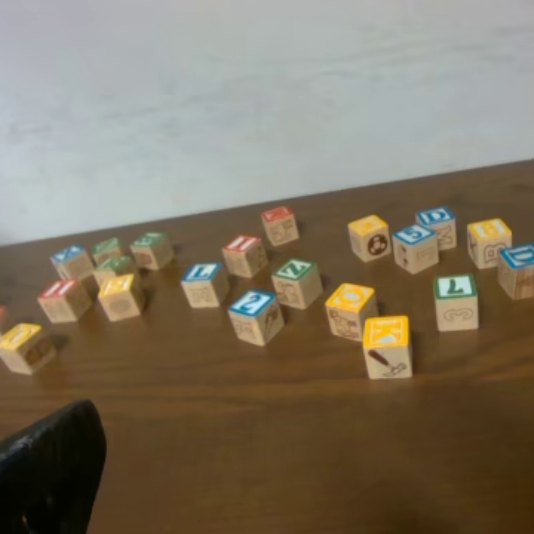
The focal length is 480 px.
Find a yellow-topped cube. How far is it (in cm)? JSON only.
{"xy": [352, 303], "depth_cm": 36.2}
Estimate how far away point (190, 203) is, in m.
0.635
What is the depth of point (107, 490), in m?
0.295
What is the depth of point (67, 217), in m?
0.648
